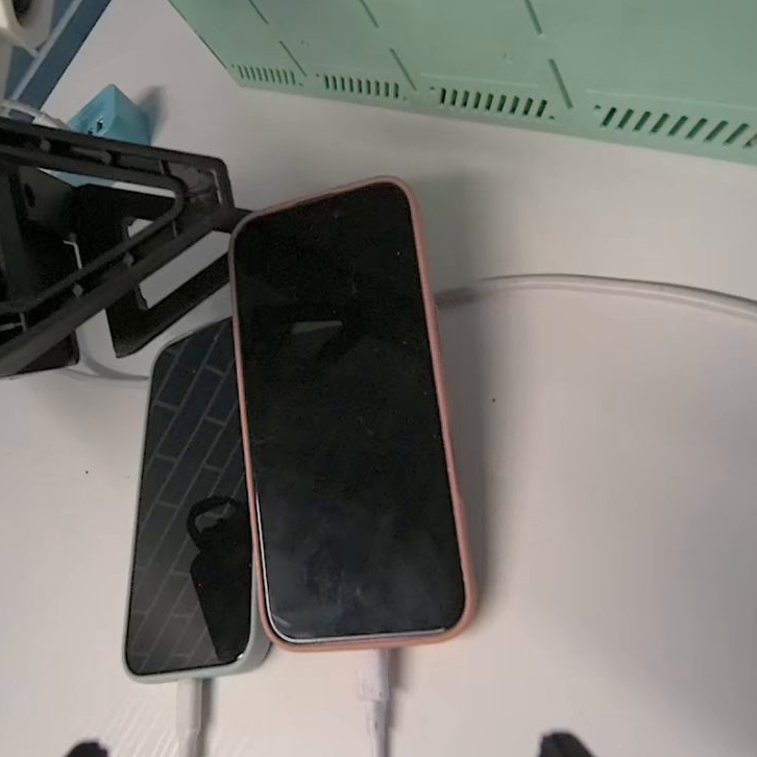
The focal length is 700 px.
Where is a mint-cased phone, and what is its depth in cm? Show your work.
Position in the image: (190, 506)
Opposite edges: (162, 357), (198, 674)
Size in the image = √((198 - 162)² + (674 - 357)²) = 319 px
True size ≈ 14.0 cm
Distance = focal length · true size / size in the image = 700 · 14.0 / 319 = 30.7 cm
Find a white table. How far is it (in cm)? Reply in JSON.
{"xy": [649, 582], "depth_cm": 20.2}
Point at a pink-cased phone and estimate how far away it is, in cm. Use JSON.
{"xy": [346, 420], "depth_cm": 23.7}
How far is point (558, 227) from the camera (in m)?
0.269
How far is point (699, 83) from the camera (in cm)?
22.0
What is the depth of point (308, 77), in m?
0.376
